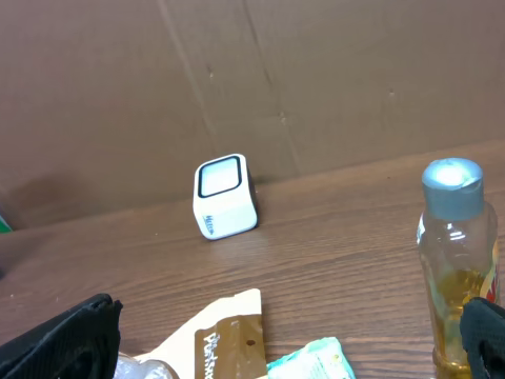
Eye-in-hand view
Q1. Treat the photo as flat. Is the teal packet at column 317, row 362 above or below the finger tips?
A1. below

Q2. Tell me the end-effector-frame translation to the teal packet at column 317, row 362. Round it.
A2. 1cm to the right / 16cm down / 11cm forward

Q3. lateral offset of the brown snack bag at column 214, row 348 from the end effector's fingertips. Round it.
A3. 7cm to the left

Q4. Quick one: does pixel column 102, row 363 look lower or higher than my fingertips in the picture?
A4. lower

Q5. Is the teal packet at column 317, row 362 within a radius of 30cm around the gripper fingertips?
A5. yes

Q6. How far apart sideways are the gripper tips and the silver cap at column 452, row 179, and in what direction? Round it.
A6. 8cm to the right

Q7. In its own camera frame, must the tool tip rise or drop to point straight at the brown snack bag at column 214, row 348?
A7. down

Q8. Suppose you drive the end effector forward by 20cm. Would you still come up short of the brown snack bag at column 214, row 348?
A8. no

